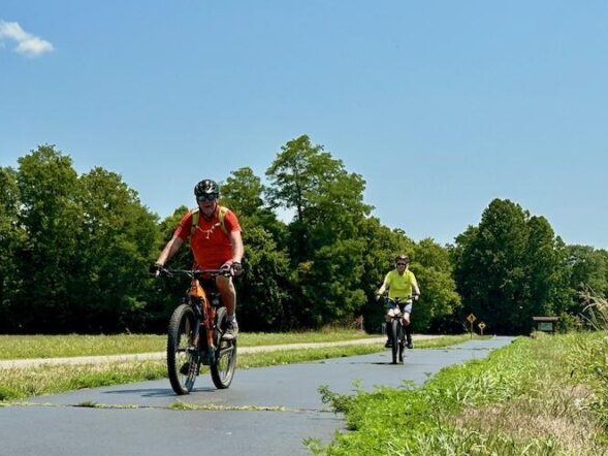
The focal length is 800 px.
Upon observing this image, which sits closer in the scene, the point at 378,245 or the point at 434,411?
the point at 434,411

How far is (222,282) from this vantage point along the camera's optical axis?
8.09 m

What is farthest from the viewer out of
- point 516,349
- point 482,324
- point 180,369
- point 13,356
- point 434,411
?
point 482,324

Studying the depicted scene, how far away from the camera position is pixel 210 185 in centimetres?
800

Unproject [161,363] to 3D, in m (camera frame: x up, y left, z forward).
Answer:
(-1.98, 2.07, 11.63)

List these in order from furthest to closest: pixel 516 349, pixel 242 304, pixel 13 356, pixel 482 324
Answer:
pixel 482 324, pixel 242 304, pixel 516 349, pixel 13 356

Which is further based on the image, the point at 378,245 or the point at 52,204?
the point at 378,245

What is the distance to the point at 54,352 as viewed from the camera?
55.1ft

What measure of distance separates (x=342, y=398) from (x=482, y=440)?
8.44 feet

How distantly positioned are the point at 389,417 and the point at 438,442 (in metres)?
1.37

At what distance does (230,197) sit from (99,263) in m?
11.4

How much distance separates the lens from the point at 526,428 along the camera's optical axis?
4886 millimetres

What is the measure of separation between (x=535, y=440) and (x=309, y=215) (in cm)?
6013

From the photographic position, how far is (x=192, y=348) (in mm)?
7765

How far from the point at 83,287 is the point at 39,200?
7854 mm

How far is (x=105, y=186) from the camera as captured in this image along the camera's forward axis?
211ft

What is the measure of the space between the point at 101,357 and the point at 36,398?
8101 millimetres

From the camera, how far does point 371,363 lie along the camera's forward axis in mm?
13672

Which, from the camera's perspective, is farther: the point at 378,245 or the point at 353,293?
the point at 378,245

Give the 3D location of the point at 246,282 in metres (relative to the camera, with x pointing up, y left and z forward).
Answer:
(-3.89, 4.16, 57.68)

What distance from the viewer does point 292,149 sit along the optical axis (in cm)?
6303

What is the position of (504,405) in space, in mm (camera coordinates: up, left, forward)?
(-1302, -1461, 5960)

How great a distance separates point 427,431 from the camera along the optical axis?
4.57m
